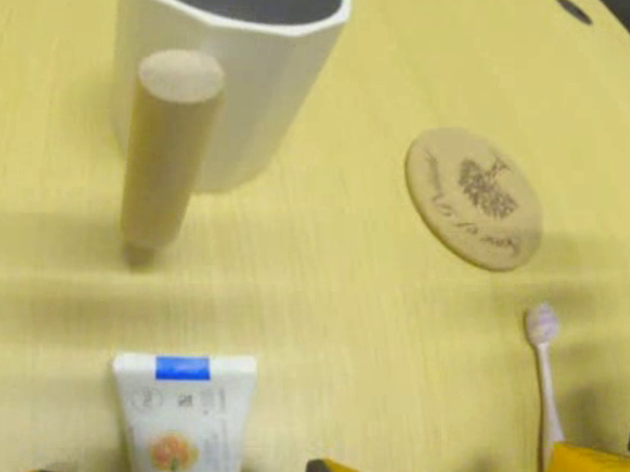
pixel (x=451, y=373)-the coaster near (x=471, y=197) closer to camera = pixel (x=451, y=373)
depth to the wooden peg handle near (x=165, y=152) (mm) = 145
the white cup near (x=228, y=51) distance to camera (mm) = 162
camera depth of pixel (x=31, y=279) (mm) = 183
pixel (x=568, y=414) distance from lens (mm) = 256
